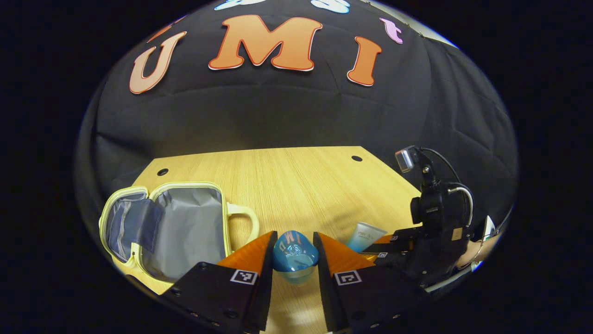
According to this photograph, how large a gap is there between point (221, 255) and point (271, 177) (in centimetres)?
32.5

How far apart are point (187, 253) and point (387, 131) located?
1041 millimetres

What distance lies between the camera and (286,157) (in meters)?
0.623

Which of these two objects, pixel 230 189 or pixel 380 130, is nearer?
pixel 230 189

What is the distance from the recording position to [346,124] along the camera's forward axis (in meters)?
0.659

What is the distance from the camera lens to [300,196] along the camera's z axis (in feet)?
1.389

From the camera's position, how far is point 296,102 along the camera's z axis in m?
0.530

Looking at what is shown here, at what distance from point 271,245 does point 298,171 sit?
0.426 metres

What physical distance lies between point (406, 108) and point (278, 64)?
74.9 cm

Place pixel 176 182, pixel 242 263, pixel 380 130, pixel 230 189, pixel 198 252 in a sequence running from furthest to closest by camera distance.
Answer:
pixel 380 130, pixel 230 189, pixel 176 182, pixel 198 252, pixel 242 263

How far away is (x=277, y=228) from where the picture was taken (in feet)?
1.047

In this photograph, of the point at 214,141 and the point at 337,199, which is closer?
the point at 337,199

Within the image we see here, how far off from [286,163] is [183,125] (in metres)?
0.481

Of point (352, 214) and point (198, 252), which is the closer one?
point (198, 252)

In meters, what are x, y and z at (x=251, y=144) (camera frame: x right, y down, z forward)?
(-0.194, -0.131, 0.629)

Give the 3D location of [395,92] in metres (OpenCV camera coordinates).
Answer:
(0.533, -0.470, 0.548)

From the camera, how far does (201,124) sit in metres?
0.489

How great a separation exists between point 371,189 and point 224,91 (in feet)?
2.142

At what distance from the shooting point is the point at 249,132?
0.583 metres

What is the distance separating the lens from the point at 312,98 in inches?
20.84

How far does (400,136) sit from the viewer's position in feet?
2.489

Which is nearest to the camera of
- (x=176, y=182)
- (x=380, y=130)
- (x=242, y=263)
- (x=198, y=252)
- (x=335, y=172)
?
(x=242, y=263)

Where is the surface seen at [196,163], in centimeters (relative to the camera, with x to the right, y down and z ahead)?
(-43.0, -3.5, 54.0)
